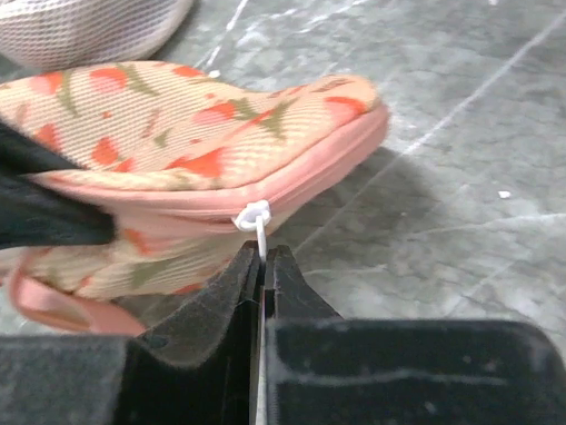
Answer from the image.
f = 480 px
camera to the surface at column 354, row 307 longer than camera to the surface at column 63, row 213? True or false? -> True
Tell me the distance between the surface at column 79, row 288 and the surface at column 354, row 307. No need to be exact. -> Approximately 13 centimetres
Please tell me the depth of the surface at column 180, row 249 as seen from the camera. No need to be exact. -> Approximately 15 centimetres
